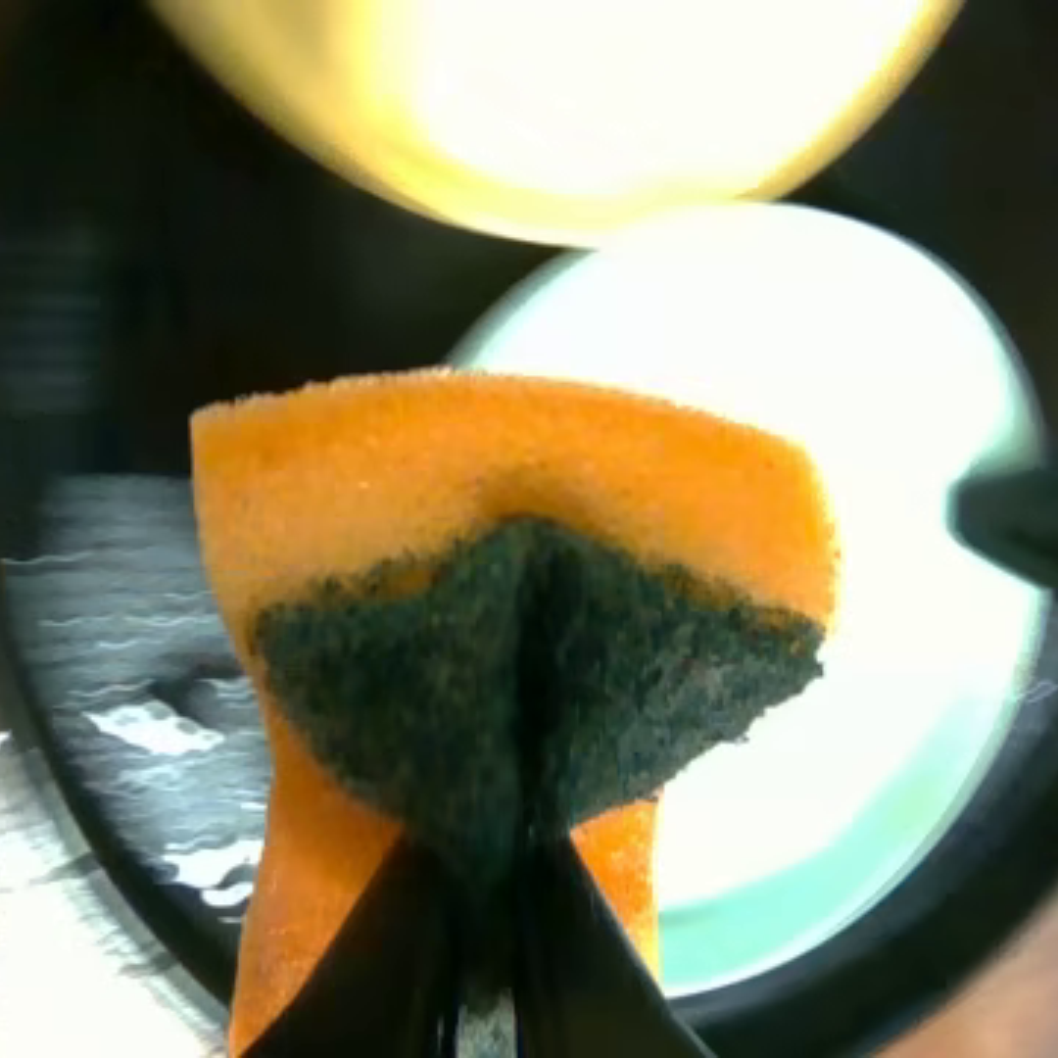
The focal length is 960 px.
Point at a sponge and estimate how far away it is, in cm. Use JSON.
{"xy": [518, 556], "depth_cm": 8.3}
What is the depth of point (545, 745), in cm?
8.3
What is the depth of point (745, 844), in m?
0.259
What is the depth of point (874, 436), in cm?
24.0
